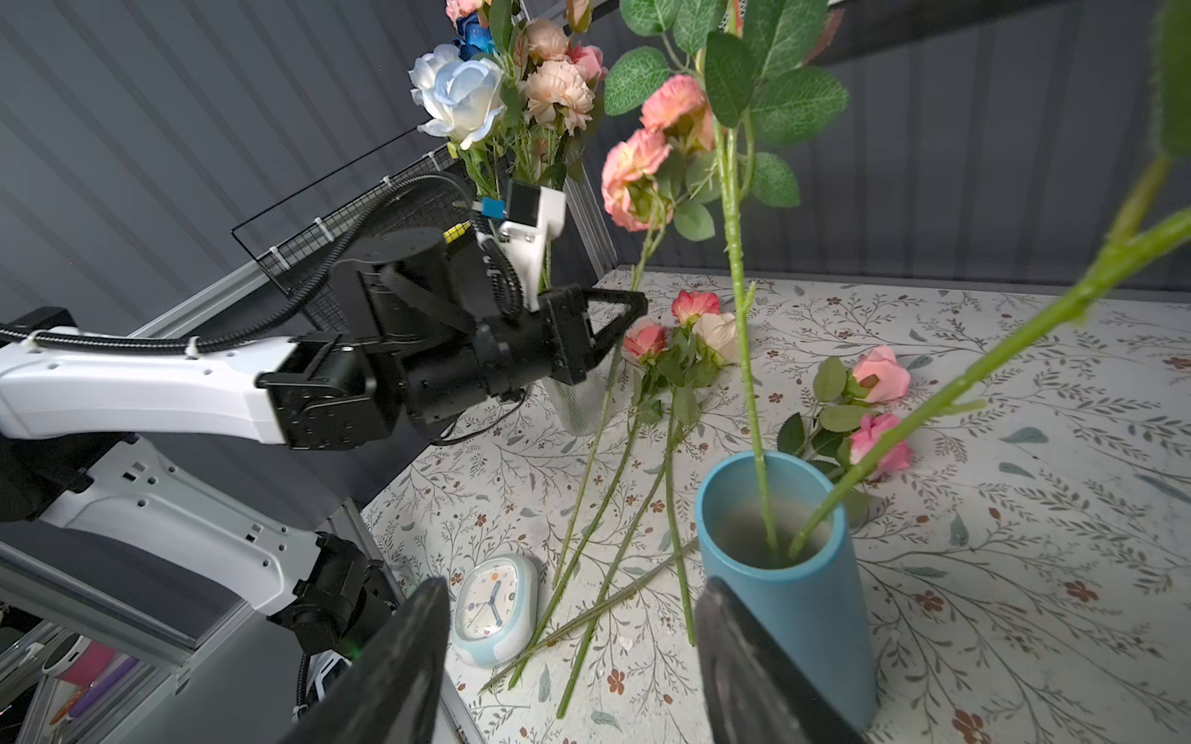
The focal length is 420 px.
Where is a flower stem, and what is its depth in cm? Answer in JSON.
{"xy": [726, 135], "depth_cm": 19.1}
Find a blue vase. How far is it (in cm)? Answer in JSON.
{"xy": [804, 600], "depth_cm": 18.8}
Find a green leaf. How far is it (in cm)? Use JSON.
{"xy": [800, 101], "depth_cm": 19.4}
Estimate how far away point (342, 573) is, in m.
0.444
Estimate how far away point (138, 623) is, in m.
0.599
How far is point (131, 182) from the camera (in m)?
0.522
